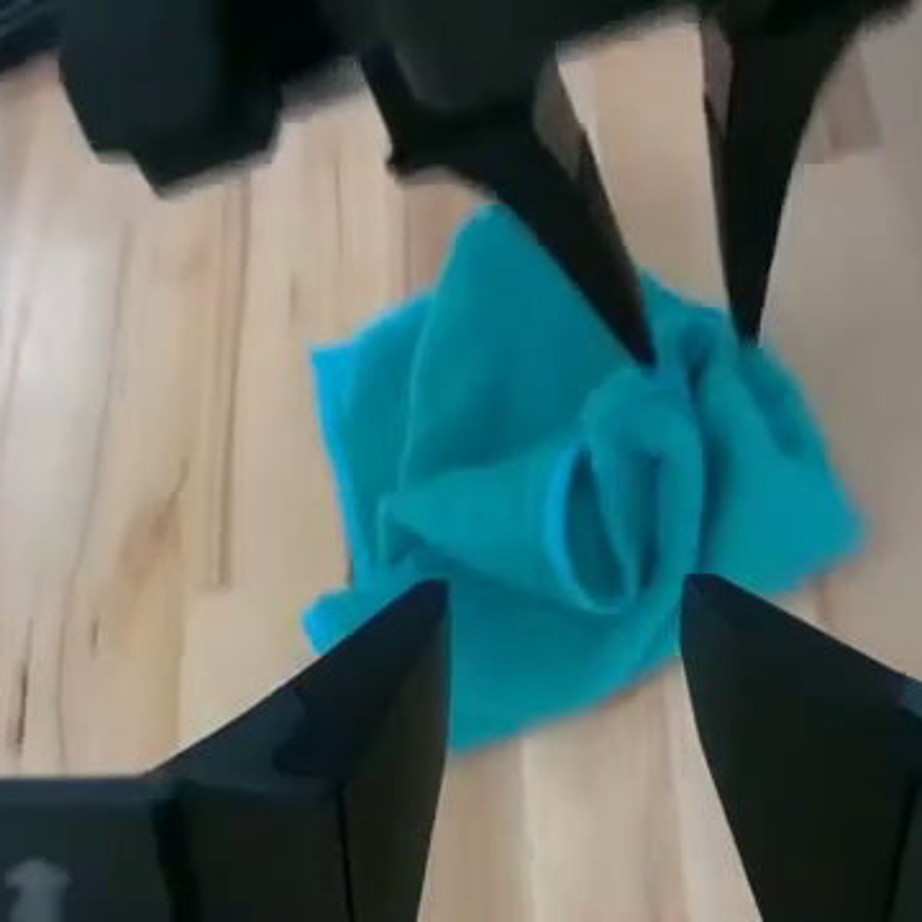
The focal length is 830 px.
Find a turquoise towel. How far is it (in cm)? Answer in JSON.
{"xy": [559, 475], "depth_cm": 22.0}
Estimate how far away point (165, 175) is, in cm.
14.9
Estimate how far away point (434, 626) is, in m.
0.090
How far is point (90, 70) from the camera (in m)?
0.141
